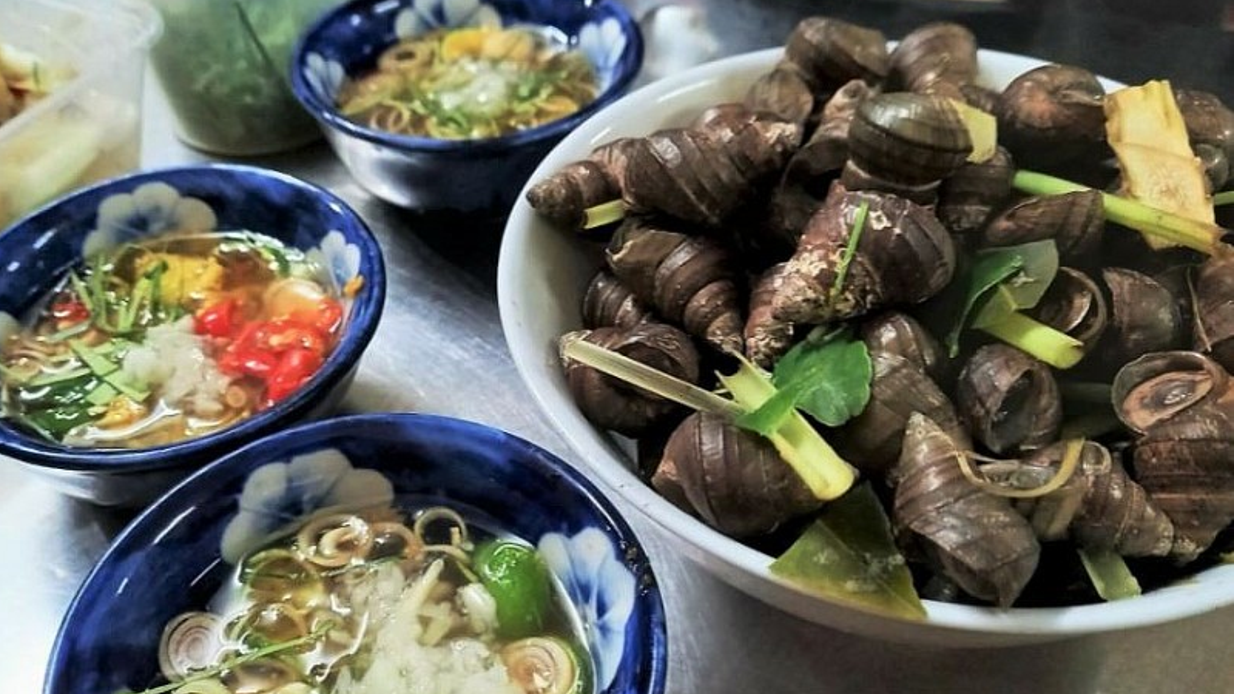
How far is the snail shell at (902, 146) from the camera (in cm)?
22.5
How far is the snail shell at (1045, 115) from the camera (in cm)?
25.0
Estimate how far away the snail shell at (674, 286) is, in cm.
24.1
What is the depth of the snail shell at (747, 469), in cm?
20.6
